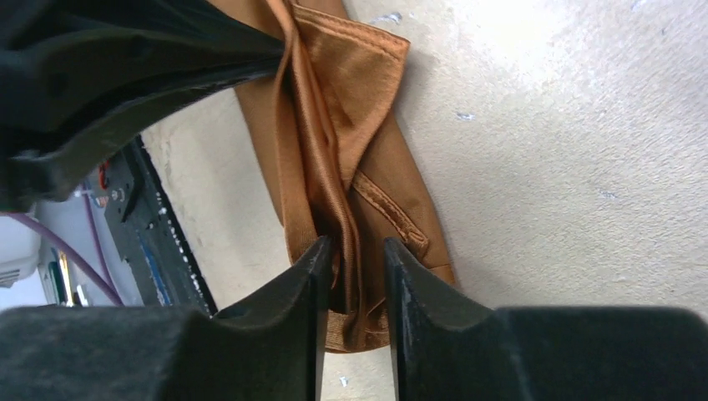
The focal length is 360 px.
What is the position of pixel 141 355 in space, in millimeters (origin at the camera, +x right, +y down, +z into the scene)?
(-19, 13, 31)

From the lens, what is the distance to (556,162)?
0.12 m

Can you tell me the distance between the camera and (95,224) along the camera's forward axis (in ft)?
1.46

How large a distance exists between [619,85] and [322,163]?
10.6cm

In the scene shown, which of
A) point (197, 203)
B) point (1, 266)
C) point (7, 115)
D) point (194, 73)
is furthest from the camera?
point (1, 266)

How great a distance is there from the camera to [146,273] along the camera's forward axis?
1.163 ft

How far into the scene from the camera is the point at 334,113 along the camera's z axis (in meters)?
0.17

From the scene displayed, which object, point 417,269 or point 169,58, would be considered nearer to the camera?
point 417,269

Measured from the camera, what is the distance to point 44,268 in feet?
2.10

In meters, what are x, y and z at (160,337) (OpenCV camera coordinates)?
(-0.018, 0.012, 0.032)

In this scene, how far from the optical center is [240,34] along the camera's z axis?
166 millimetres

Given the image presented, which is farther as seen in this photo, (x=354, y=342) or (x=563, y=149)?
(x=354, y=342)

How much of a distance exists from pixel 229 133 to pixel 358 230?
0.13 m

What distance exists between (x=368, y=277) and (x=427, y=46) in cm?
10.2

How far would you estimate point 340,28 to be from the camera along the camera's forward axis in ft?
0.50

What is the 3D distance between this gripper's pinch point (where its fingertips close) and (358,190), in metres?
0.03

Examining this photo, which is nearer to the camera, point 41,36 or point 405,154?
point 41,36

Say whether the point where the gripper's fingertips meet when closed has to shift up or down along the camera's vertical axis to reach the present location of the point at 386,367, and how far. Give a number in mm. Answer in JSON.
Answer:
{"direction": "down", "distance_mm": 65}

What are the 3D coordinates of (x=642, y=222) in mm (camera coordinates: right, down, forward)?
(85, 5, 108)

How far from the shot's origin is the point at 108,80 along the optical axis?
0.387ft

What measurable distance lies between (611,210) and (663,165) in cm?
1.8

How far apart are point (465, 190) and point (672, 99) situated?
6.7 cm

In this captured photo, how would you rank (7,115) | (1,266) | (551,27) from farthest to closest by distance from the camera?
(1,266) → (551,27) → (7,115)

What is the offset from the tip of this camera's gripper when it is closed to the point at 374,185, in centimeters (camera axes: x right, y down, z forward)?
(0.8, -2.5, 1.0)

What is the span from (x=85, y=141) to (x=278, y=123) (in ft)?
0.24

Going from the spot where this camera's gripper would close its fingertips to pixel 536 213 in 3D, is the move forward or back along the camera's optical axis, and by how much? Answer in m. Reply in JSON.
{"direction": "back", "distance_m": 0.023}

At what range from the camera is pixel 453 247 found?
14.9cm
